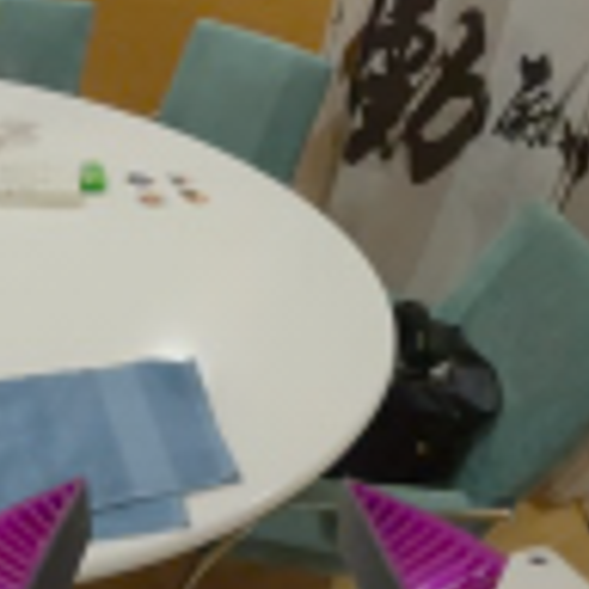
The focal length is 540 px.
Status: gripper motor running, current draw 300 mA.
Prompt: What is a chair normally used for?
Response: Sitting on

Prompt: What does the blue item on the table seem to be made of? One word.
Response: Fabric

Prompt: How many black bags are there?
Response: There is one black bag.

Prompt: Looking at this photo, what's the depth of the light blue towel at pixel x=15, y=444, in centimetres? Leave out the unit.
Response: 42.9

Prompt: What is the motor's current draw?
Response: 300 mA

